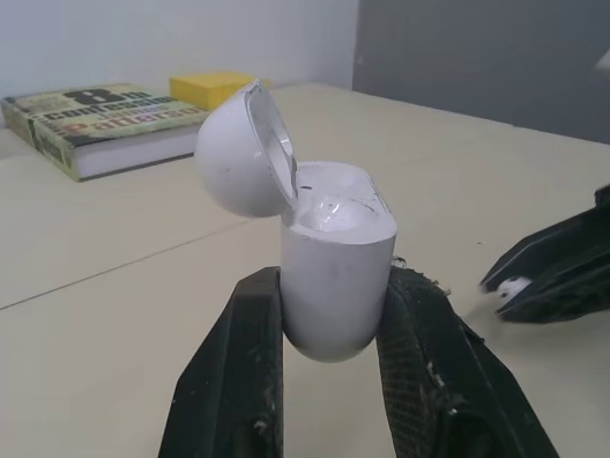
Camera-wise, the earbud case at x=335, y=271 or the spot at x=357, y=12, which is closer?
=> The earbud case at x=335, y=271 is closer to the camera.
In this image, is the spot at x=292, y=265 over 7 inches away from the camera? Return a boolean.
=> false
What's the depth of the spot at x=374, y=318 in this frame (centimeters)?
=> The spot at x=374, y=318 sits about 8.3 centimeters away.
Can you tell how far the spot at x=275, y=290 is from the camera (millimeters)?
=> Around 81 millimeters.
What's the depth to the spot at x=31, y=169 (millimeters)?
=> The depth is 416 millimeters.
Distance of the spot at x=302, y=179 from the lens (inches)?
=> About 3.5 inches from the camera.
